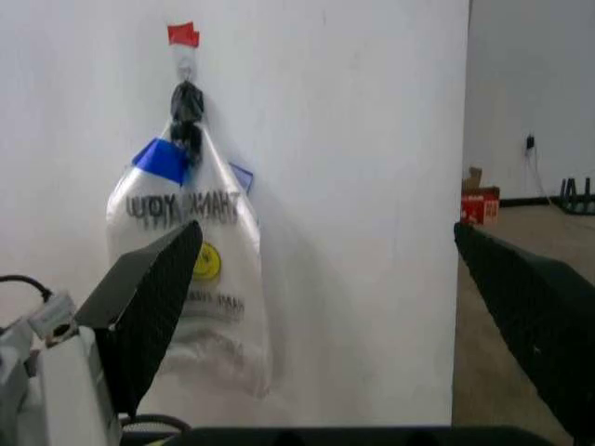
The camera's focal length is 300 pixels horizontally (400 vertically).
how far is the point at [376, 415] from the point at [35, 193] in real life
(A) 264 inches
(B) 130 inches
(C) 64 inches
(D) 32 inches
D
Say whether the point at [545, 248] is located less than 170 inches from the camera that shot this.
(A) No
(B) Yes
B
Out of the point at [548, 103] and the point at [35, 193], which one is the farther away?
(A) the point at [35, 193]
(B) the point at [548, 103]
B
